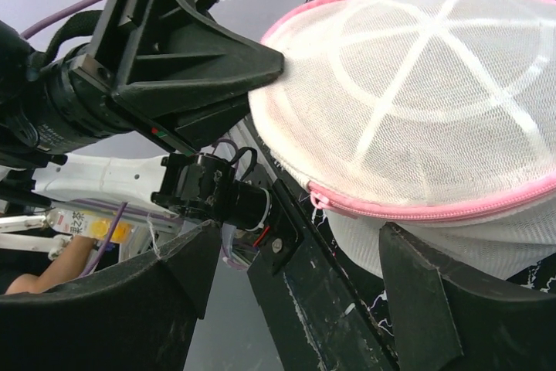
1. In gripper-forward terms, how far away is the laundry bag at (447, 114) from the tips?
1.5 cm
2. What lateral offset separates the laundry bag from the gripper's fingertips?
Right 5.6 cm
